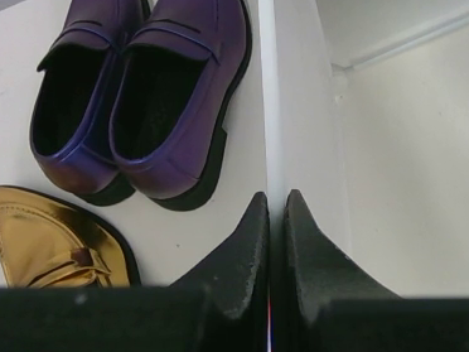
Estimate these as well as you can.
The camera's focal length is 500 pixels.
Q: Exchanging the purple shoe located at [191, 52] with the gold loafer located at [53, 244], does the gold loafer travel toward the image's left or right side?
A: right
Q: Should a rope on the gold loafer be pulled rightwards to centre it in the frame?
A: yes
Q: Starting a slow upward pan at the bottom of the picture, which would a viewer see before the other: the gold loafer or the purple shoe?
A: the gold loafer
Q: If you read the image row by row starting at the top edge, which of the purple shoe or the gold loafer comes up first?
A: the purple shoe
